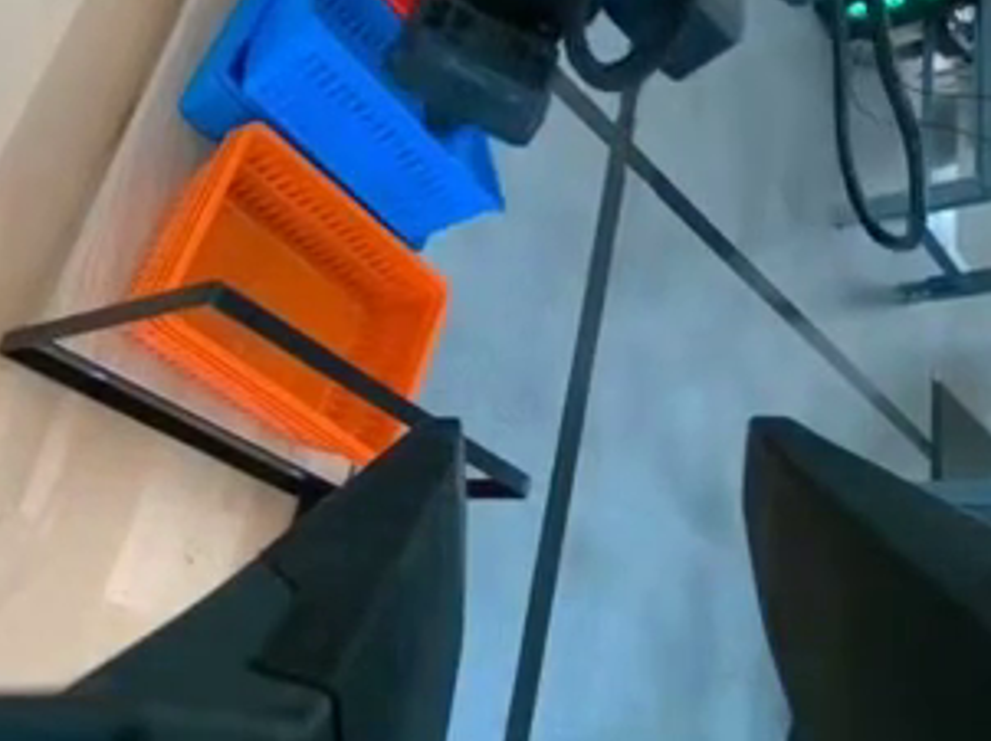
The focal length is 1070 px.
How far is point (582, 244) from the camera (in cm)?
238.1
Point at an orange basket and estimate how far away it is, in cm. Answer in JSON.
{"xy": [270, 234], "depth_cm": 57.6}
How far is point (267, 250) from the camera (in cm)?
57.9
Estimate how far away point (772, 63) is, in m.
3.231
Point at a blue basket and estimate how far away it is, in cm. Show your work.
Position in the image: (290, 70)
Edges: (235, 8), (450, 224)
Apparent size = √((450 - 235)² + (224 - 8)²) = 305 px
Real size ≈ 16.2 cm
Distance = focal length × real size / apparent size = 1070 × 16.2 / 305 = 56.8 cm
